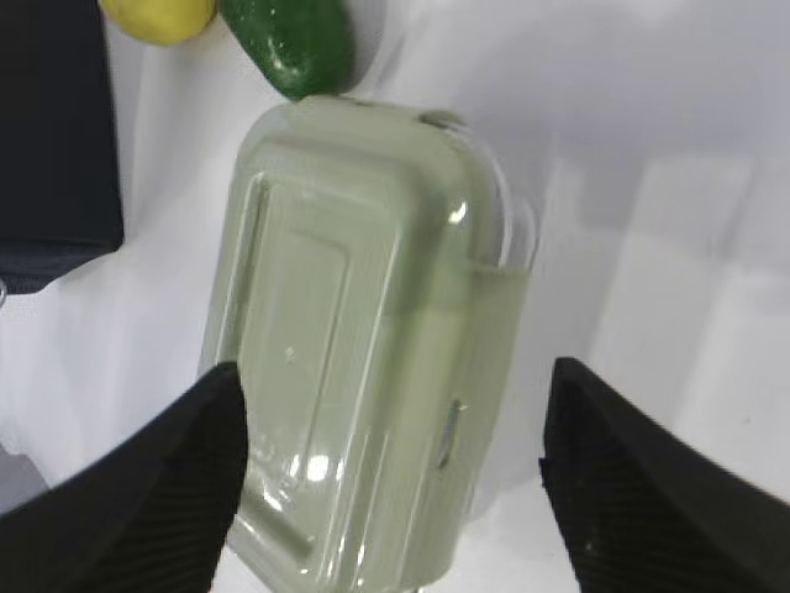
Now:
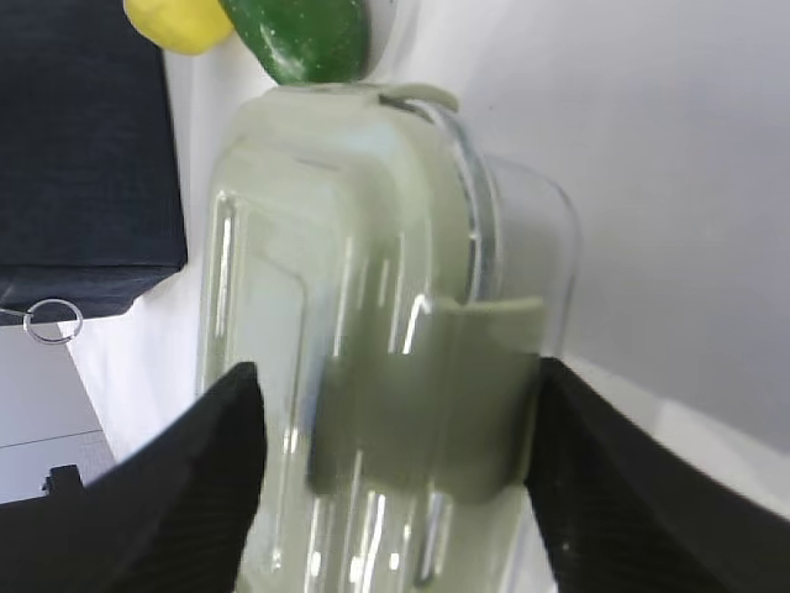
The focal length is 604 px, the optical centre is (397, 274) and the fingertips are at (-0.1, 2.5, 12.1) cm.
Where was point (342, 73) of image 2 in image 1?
[336, 85]
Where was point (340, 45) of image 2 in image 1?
[340, 61]
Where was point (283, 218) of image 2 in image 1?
[326, 200]
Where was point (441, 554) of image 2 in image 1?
[454, 442]
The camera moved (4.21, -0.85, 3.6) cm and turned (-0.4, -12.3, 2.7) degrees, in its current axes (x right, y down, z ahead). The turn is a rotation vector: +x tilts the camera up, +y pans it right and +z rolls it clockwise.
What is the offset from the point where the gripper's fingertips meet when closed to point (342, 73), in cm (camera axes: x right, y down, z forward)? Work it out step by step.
Match in image 1: (336, 85)
Lens distortion: small
Without the rotation = (336, 85) rotated by (0.4, 12.3, -2.7) degrees = (457, 80)
Parallax in x = 457 - 342 = 115 px
Pixels from centre = 457 - 397 = 60 px
Depth = (focal length × move right - pixels from centre × move ahead) / parallax = (604 × 4.21 - 60 × 3.6) / 115 = (2542.84 - 216) / 115 = 2326.84 / 115 = 20.2 cm
Right of the camera = (x - centre x) × depth / focal length = (342 - 397) × 20.2 / 604 = -1.8 cm
Down from the camera = (y - centre y) × depth / focal length = (73 - 274) × 20.2 / 604 = -6.7 cm
From the fingertips = (right, down, depth) - fingertips = (-1.8, -6.7, 20.2) - (-0.1, 2.5, 12.1) = (-1.7, -9.2, 8.1) cm
Would closing now pinch that exact spot? no
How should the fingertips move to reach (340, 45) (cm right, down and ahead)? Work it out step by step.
Match in image 1: (340, 61)
Lens distortion: small
Without the rotation = (340, 61) rotated by (0.4, 12.3, -2.7) degrees = (460, 56)
Parallax in x = 460 - 340 = 120 px
Pixels from centre = 460 - 397 = 63 px
Depth = (focal length × move right - pixels from centre × move ahead) / parallax = (604 × 4.21 - 63 × 3.6) / 120 = (2542.84 - 226.8) / 120 = 2316.04 / 120 = 19.3 cm
Right of the camera = (x - centre x) × depth / focal length = (340 - 397) × 19.3 / 604 = -1.8 cm
Down from the camera = (y - centre y) × depth / focal length = (45 - 274) × 19.3 / 604 = -7.3 cm
From the fingertips = (right, down, depth) - fingertips = (-1.8, -7.3, 19.3) - (-0.1, 2.5, 12.1) = (-1.7, -9.8, 7.2) cm
Would closing now pinch that exact spot? no
